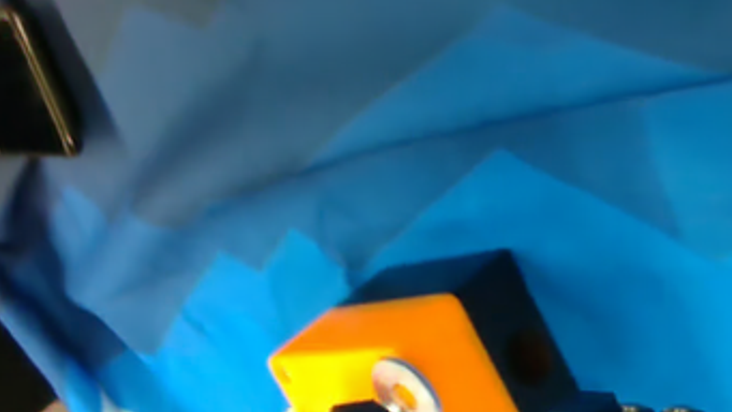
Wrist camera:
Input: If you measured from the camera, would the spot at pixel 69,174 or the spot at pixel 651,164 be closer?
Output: spot at pixel 651,164
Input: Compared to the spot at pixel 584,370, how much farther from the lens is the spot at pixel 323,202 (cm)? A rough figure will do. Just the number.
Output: 6
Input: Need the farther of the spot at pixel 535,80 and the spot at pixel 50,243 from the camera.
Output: spot at pixel 50,243
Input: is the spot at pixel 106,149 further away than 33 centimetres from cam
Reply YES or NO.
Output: YES
